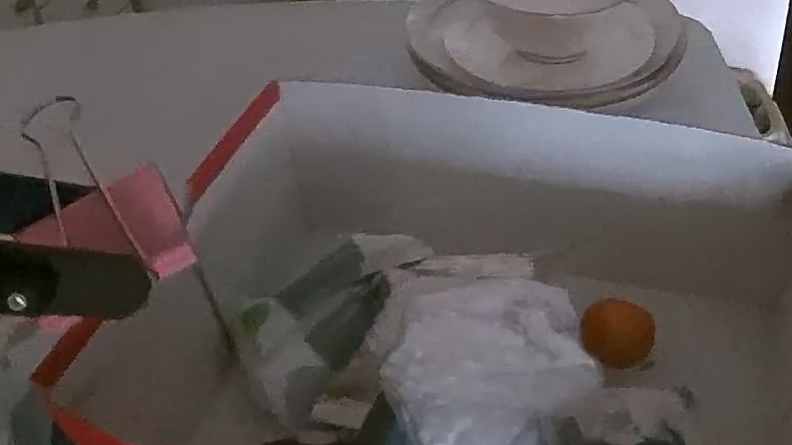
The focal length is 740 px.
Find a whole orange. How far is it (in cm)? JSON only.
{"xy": [617, 328], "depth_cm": 33.7}
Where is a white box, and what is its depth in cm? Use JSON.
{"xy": [712, 229], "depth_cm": 34.8}
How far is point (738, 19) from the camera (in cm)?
130.2
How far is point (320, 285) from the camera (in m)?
0.33
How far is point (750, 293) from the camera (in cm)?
36.8
